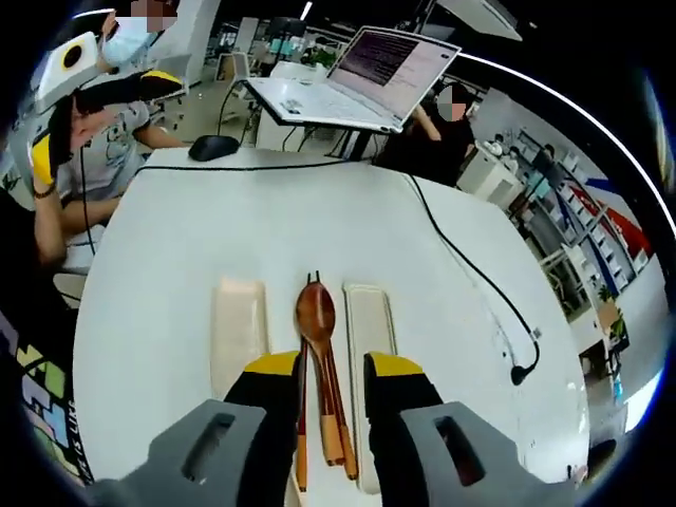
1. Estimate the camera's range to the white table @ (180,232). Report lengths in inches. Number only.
9
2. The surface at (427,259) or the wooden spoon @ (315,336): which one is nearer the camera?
wooden spoon @ (315,336)
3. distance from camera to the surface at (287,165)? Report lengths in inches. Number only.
15
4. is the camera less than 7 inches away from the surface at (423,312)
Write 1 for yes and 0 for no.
0
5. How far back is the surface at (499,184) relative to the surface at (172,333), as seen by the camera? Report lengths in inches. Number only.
90
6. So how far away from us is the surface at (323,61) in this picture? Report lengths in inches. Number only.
83
